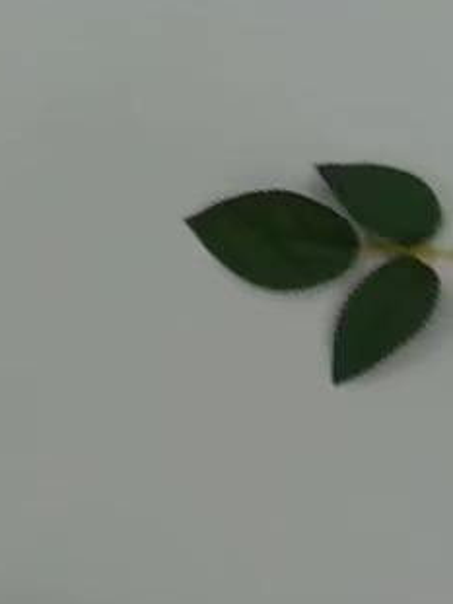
> Tell me the distance between the spot at pixel (327, 568) and the spot at pixel (175, 98). In centimeters, please.
21.8 cm
> Tell me the distance between the spot at pixel (156, 558) and the spot at pixel (323, 162). In centimeters, please.
18.4 cm
> Tell me the distance between the spot at pixel (341, 583) and the spot at pixel (444, 507). In centimeters, please.
4.9 cm
> Estimate depth: the spot at pixel (156, 558). In centimeters, please.
31.4 cm
